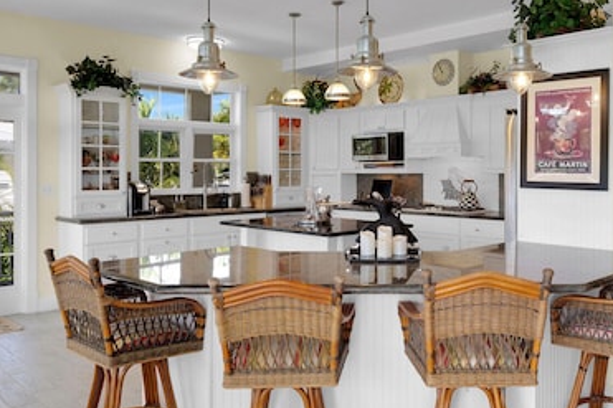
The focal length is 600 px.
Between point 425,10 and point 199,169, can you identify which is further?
point 199,169

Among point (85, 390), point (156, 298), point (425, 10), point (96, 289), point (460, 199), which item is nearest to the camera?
point (96, 289)

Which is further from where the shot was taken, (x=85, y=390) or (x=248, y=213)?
(x=248, y=213)

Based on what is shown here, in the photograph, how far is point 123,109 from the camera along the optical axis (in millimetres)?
6200

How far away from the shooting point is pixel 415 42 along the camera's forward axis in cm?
607

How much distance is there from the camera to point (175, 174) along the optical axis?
6990 millimetres

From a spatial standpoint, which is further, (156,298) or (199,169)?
(199,169)

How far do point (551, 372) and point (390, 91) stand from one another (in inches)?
191

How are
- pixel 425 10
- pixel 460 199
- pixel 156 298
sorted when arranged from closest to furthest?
pixel 156 298
pixel 425 10
pixel 460 199

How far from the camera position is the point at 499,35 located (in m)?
5.52

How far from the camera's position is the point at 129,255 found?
19.9ft

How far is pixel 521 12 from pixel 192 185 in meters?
4.56

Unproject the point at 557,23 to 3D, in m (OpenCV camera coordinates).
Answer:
(1.50, -1.07, 3.37)

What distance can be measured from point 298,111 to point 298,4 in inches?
101

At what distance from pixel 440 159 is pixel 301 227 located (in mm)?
2494

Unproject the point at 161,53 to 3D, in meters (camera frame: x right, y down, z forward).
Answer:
(-1.57, -1.65, 6.62)

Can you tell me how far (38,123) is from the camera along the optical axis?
233 inches

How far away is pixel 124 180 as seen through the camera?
6.28 meters

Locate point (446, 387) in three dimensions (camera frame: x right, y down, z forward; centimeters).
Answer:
(52, 67, 220)

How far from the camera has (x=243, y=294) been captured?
7.02ft

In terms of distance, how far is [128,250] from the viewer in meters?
6.06

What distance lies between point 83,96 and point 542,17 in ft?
14.2

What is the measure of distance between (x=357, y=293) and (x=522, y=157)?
1920mm
